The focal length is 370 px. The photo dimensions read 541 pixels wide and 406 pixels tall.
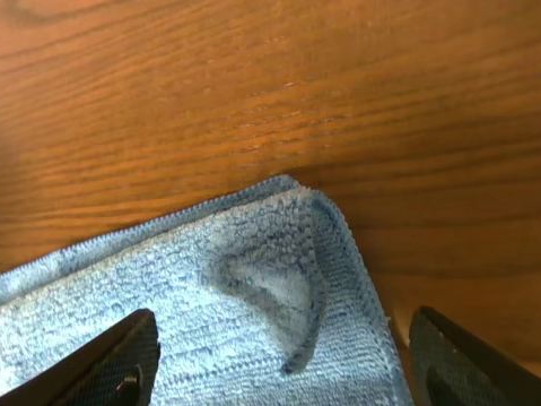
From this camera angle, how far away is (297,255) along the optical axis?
5.06 inches

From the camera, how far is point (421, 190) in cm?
12.4

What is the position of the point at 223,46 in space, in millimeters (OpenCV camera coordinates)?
(-22, -73, 171)

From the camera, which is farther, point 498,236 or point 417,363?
point 498,236

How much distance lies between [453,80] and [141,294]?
5.72 inches

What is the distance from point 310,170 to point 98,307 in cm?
10.9

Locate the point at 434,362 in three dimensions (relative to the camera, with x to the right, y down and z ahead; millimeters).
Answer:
(35, 34, 77)

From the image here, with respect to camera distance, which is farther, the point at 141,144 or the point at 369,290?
the point at 141,144

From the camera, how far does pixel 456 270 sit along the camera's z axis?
0.382ft

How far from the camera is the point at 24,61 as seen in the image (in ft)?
0.80

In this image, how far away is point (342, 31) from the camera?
14.6 centimetres

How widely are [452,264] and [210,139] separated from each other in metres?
0.11

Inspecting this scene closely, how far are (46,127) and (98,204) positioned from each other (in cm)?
7.0

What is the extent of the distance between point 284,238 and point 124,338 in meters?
0.06

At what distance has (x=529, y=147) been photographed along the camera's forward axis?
112 mm

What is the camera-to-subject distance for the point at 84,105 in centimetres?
20.9

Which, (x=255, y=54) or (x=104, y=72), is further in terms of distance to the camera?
(x=104, y=72)

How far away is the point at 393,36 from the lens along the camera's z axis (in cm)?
13.6

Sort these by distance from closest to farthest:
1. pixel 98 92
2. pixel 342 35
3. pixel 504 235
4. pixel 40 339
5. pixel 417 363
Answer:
pixel 417 363 → pixel 504 235 → pixel 342 35 → pixel 40 339 → pixel 98 92

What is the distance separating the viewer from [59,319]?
0.556ft

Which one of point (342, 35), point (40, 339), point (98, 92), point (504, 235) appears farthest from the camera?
point (98, 92)

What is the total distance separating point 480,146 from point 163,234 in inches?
4.85

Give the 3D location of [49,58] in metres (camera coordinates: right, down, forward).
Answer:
(-0.139, -0.091, 0.231)
